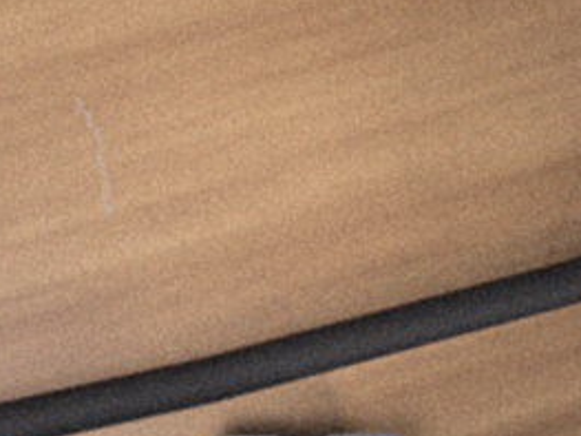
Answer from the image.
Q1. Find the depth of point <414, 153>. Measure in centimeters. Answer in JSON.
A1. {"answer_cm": 14.2}

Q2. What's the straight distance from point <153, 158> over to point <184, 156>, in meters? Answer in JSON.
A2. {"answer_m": 0.005}

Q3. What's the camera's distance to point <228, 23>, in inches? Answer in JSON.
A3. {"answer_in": 5.6}

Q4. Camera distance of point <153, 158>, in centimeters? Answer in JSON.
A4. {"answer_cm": 13.9}

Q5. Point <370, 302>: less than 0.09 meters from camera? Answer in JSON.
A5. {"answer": false}

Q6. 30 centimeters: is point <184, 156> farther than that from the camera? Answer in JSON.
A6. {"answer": false}

